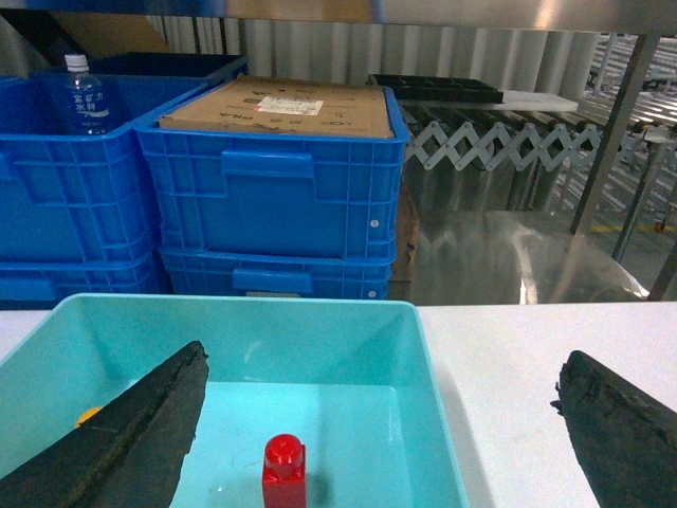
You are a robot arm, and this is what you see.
The red block: left or right of the hand? Answer: left
Would the jaws have to travel up or down in the wrist-cam image to be aimed directly at the red block? Answer: down
how far in front of the tool tip is the red block, along the approach
I need it in inches. No need to be exact. Leave out the unit. Answer: 4
